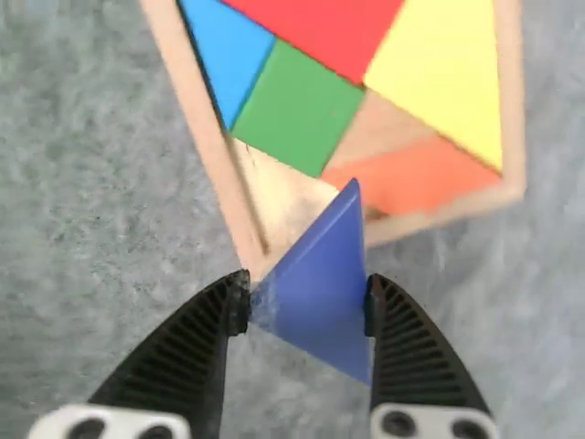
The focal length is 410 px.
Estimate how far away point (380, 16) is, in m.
0.137
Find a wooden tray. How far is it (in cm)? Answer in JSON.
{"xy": [269, 201], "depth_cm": 16.2}
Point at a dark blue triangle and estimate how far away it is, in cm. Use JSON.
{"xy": [309, 296], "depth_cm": 12.3}
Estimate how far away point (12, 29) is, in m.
0.130
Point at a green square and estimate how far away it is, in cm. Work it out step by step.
Location: (297, 113)
Endpoints: (274, 157), (322, 65)
Apparent span = √((322 − 274)² + (157 − 65)²) = 104 px
Physical span ≈ 3.6 cm
Distance = focal length × physical span / apparent span = 410 × 3.6 / 104 = 14.2 cm
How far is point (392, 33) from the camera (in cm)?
14.0
